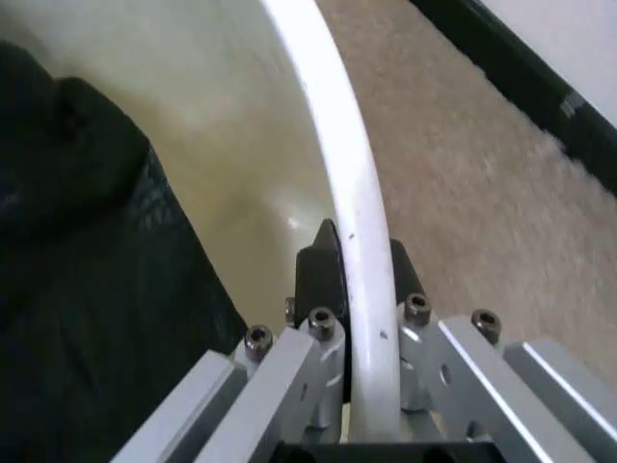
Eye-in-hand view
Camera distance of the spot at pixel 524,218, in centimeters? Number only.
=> 34.8
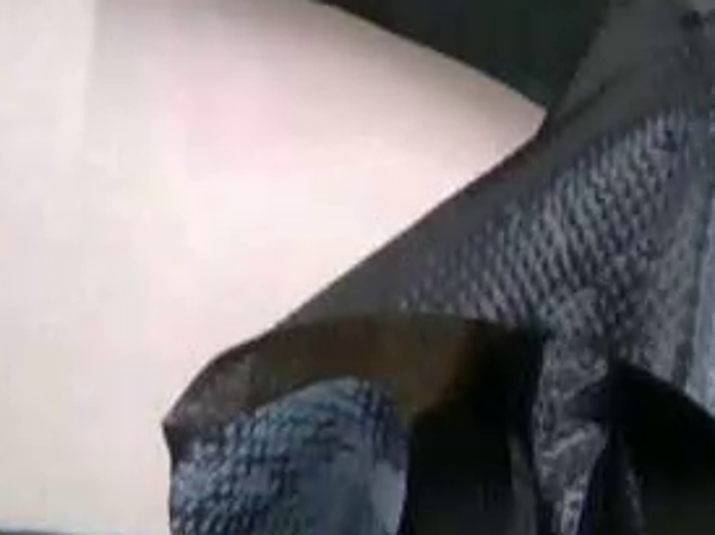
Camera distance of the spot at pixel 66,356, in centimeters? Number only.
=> 55.0
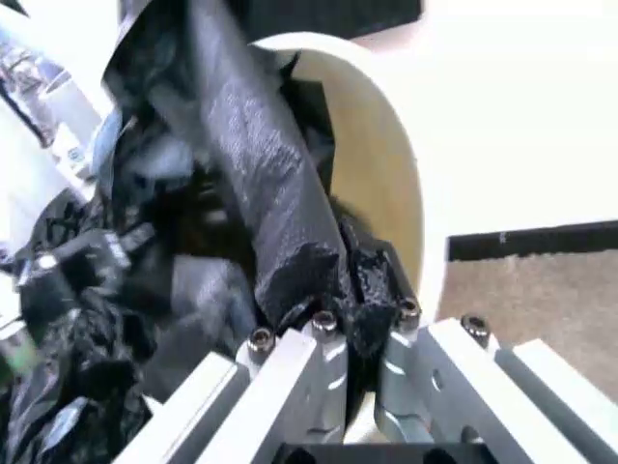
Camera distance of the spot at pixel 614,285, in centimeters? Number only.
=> 52.2
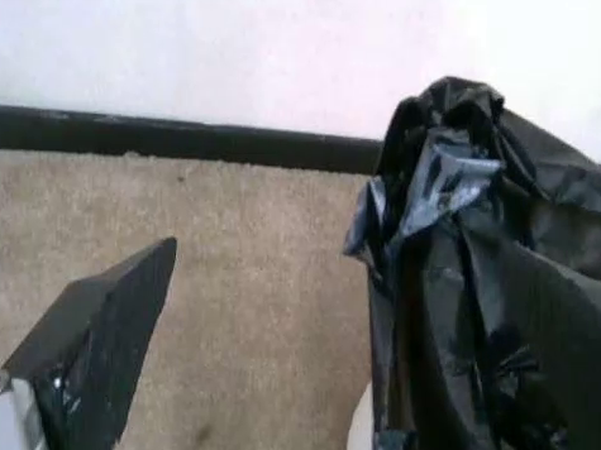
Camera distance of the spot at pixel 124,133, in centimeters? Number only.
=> 57.4
